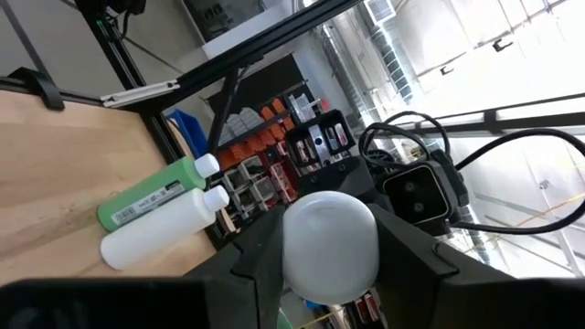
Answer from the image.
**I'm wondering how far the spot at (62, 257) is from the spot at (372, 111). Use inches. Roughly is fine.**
175 in

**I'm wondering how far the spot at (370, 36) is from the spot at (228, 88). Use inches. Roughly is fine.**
152 in

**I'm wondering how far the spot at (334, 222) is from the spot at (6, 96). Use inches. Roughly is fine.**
17 in

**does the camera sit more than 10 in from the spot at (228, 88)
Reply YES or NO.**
YES

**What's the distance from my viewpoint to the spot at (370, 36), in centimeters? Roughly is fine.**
396 cm

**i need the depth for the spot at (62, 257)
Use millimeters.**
305 mm

